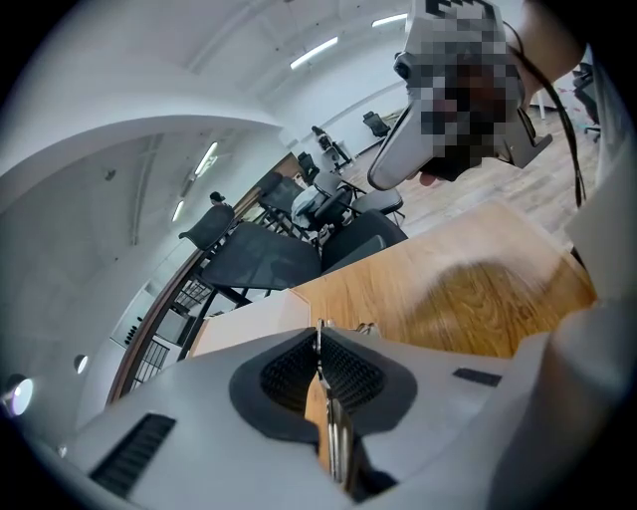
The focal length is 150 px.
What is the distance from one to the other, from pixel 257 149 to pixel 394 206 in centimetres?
508.5

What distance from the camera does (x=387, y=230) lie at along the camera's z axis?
723mm

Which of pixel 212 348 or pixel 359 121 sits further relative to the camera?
pixel 359 121

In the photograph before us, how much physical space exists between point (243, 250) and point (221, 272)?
182 millimetres

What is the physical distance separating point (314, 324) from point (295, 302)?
4.6 cm

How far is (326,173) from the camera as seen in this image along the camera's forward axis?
3.736ft

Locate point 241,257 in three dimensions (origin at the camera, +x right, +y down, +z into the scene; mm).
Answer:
(-367, 15, 687)

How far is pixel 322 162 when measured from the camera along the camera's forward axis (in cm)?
433.3

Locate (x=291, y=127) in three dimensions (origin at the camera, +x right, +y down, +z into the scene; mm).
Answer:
(-772, -3835, 3689)

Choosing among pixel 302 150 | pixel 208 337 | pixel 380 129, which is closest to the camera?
pixel 208 337

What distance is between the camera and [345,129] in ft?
11.957

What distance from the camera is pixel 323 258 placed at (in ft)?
3.169

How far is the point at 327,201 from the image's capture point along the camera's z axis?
0.913 meters

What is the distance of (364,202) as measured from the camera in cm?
113.7

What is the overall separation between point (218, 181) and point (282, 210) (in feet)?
16.153

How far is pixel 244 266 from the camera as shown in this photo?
0.655 m

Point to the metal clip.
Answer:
[335, 432]

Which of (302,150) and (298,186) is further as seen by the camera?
(302,150)
